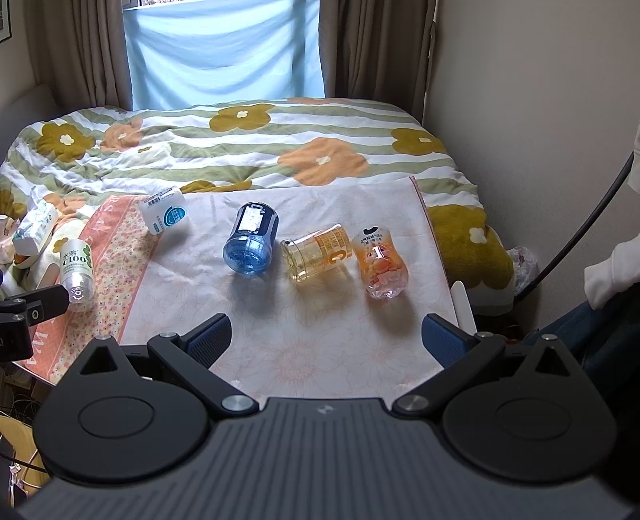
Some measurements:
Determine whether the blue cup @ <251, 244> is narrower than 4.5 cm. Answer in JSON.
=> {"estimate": false}
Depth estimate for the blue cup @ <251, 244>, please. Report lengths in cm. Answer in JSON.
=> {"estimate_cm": 36.7}
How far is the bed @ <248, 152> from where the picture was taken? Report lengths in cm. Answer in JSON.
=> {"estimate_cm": 94.8}
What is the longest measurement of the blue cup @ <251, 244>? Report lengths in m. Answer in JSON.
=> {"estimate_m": 0.100}
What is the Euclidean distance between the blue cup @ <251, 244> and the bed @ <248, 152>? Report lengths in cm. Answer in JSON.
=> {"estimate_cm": 68.2}
